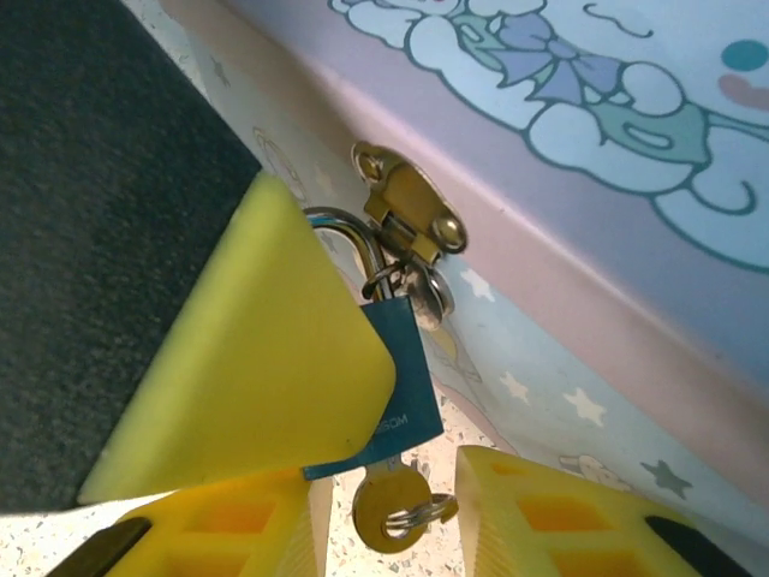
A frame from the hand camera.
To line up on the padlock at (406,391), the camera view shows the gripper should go up.
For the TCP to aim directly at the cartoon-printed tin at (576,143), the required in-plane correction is 2 cm to the right and 6 cm up.
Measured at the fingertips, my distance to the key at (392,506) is 1 cm.
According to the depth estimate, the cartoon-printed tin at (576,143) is 5 cm from the camera.
